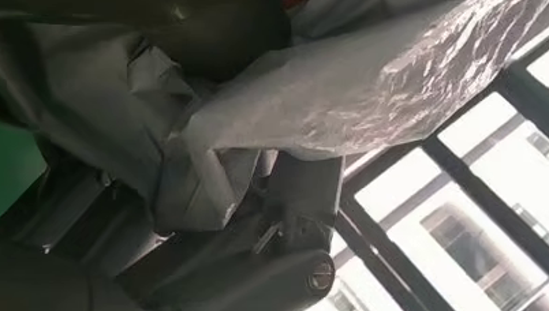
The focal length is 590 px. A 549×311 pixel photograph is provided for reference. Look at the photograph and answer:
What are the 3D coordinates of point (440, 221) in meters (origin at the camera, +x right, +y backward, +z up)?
(0.789, -2.791, -0.315)

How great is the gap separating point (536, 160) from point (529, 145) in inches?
3.33

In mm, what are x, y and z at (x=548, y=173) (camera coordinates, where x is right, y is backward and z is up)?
(1309, -2792, -88)

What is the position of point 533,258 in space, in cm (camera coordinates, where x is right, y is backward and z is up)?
(116.4, -263.0, -46.4)

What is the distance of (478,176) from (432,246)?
42.2 centimetres

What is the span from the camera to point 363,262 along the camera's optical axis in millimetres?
2751

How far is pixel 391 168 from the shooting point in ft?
9.66

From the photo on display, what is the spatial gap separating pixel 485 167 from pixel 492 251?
1.386 ft

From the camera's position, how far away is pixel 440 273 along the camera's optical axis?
2680 millimetres

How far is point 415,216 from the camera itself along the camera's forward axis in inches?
111.17

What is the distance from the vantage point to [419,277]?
265.6 cm

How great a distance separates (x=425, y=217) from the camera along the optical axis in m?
2.81

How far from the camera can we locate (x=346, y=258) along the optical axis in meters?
2.78

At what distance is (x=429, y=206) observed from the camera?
283.5 centimetres

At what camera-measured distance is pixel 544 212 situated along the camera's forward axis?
2717 mm
